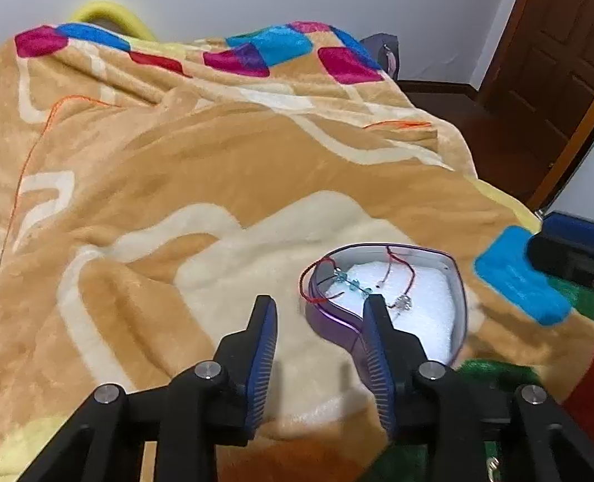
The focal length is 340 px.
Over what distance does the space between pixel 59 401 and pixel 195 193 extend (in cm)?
16.9

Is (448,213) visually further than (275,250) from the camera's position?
Yes

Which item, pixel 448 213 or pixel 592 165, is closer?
pixel 448 213

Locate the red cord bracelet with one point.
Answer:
(341, 278)

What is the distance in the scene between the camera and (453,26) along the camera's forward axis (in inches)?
56.59

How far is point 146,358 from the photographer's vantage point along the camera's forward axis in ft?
0.561

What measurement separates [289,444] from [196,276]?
118 mm

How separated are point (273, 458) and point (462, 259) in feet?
0.677

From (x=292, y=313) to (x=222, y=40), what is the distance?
0.626 metres

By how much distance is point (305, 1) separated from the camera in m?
1.131

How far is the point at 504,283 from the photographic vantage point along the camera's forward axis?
24.0cm

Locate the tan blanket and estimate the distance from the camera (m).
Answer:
[187,173], 0.246 m

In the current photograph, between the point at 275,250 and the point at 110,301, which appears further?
the point at 275,250

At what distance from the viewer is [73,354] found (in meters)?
0.158

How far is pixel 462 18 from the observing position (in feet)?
4.605

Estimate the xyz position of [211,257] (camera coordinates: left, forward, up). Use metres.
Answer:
(0.057, 0.225, -0.011)

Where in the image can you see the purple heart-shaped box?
(388, 301)

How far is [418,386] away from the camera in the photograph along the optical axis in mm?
76

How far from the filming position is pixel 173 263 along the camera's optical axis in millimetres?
216

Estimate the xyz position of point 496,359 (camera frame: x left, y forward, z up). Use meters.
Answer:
(-0.130, 0.190, -0.082)
